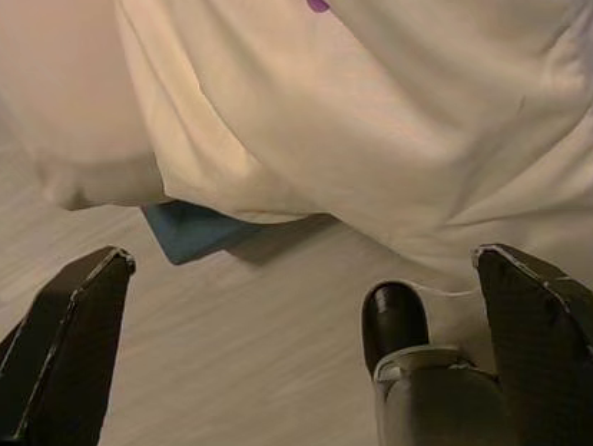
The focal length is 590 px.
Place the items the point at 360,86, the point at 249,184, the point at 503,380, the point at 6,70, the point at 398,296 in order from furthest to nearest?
the point at 398,296 → the point at 6,70 → the point at 249,184 → the point at 360,86 → the point at 503,380

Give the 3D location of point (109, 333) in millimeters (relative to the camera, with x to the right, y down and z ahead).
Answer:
(-32, 19, 98)

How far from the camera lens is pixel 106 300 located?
0.096 metres

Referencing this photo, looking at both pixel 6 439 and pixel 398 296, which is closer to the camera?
pixel 6 439

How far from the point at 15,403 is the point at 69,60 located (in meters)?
0.293

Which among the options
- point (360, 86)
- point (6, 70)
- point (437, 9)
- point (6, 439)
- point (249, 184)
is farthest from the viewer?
point (6, 70)

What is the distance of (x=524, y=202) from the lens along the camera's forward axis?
0.182m

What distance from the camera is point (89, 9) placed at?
31.3cm

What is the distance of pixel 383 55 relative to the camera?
154mm

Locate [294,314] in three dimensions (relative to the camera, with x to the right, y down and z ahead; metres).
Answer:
(-0.001, 0.113, 0.714)

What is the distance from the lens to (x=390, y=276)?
69.9 cm

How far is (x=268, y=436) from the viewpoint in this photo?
725 mm

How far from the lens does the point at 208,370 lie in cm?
73.1

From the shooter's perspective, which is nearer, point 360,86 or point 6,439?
point 6,439

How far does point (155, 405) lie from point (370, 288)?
315mm

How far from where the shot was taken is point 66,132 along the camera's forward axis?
336mm

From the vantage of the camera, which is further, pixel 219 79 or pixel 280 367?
pixel 280 367

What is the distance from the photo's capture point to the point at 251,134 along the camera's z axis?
206mm

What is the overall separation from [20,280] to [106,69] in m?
0.558

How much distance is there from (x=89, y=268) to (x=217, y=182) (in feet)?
0.515

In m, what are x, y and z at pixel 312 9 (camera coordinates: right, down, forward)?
(0.005, -0.064, 0.171)

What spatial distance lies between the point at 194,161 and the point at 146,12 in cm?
7.0

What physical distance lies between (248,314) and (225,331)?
37mm
